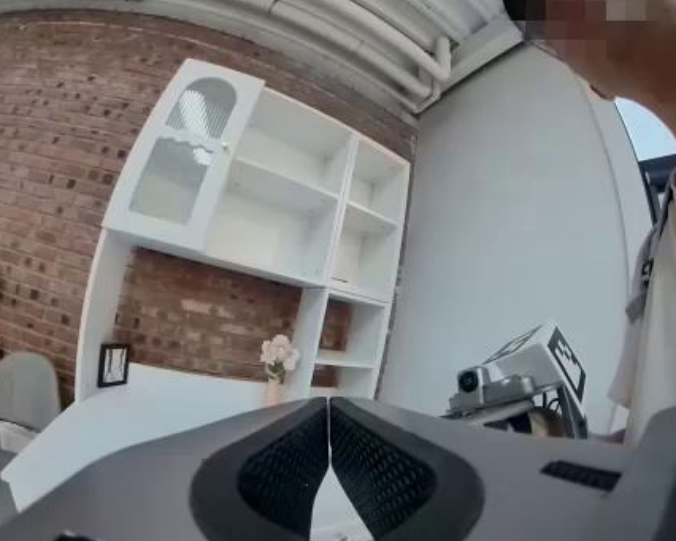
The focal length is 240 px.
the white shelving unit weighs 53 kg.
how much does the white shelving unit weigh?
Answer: 53 kg
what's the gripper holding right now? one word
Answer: nothing
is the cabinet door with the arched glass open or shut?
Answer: the cabinet door is shut.
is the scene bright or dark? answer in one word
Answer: bright
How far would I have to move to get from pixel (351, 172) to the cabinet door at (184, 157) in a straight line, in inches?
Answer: 22.9
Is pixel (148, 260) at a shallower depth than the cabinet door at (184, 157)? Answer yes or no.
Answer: No.
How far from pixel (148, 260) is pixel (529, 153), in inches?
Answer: 65.9
